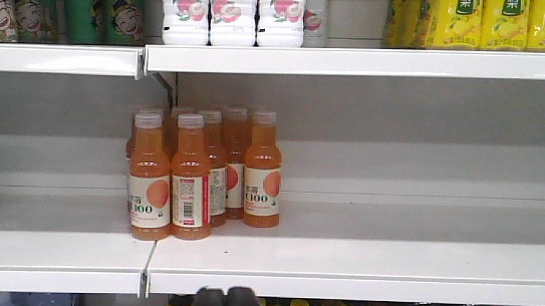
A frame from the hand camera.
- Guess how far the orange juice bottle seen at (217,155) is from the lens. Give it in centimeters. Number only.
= 82.1
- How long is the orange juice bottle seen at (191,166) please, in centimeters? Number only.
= 19.6
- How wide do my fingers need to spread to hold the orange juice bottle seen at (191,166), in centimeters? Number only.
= 5.7
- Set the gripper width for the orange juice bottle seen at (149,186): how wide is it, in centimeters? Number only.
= 5.9
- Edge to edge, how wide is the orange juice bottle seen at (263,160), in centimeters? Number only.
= 5.9
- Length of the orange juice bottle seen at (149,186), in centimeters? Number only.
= 19.8
